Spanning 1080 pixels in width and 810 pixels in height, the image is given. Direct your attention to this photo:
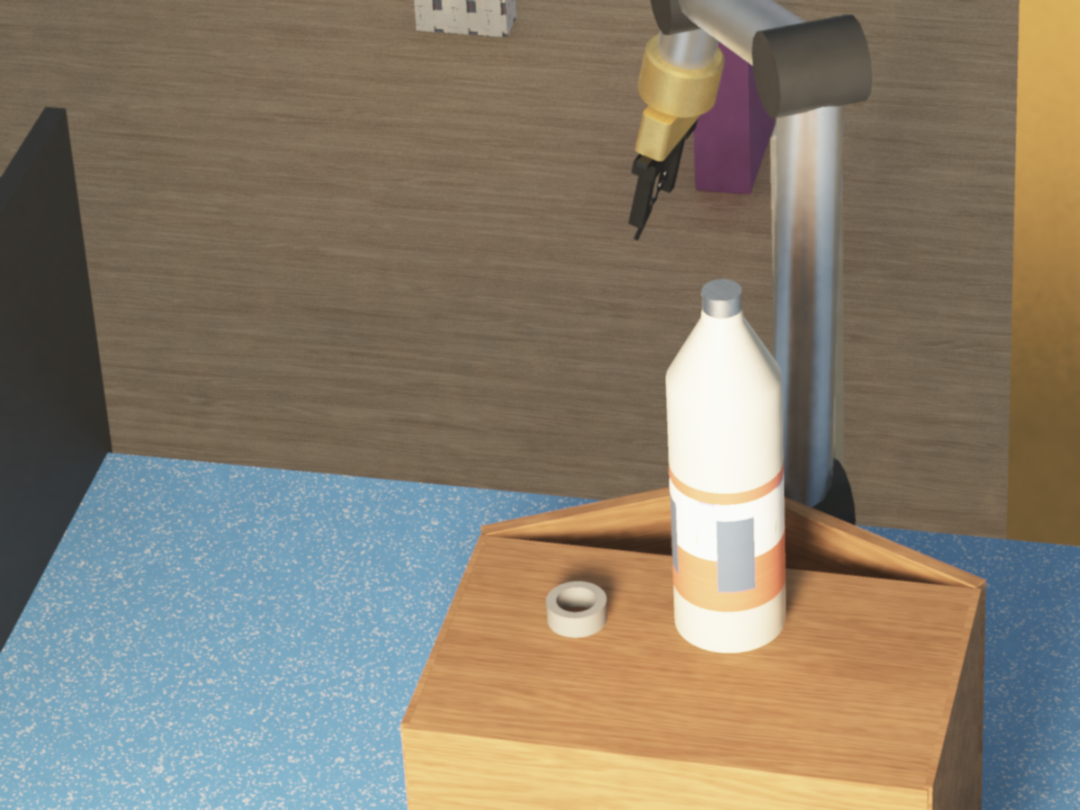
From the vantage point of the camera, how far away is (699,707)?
304.1cm

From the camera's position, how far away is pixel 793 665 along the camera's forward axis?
307.8 centimetres

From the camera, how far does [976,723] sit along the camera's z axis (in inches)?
126.21

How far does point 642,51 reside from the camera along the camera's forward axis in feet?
20.598

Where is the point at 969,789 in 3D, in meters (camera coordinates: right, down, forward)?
(0.349, 0.312, 3.209)

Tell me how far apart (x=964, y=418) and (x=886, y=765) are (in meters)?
2.474

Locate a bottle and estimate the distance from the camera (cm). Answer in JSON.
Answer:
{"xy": [726, 480], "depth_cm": 299.9}

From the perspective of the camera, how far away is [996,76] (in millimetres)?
6163

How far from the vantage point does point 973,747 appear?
3.204 metres

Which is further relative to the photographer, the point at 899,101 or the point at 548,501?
the point at 899,101

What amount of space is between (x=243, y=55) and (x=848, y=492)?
10.149 ft

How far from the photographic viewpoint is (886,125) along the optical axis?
6.058 m

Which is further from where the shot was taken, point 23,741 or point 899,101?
point 899,101

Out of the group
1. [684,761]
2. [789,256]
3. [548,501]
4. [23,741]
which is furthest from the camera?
[548,501]

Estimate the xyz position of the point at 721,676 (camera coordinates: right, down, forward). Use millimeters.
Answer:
(141, 211, 3071)

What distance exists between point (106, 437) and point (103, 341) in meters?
1.863

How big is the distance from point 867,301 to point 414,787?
8.824 ft

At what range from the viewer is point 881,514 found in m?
5.245
